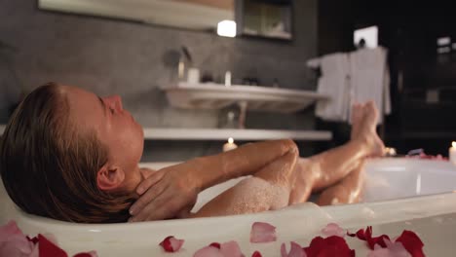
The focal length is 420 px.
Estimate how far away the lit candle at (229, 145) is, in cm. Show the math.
Opposite edges: (222, 151), (237, 145)
Real size ≈ 8.5 cm
Size in pixels = √((237 − 222)² + (151 − 145)²) = 16 px
Depth = focal length × real size ÷ size in pixels = 420 × 8.5 ÷ 16 = 223.1 cm
